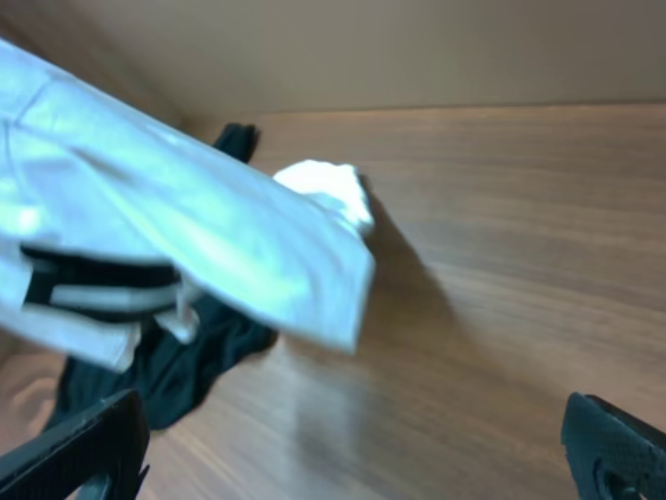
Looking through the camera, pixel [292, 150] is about 74.9 centimetres away.
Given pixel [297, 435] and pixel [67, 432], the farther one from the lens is pixel [297, 435].
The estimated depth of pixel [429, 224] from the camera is 52.0 centimetres.
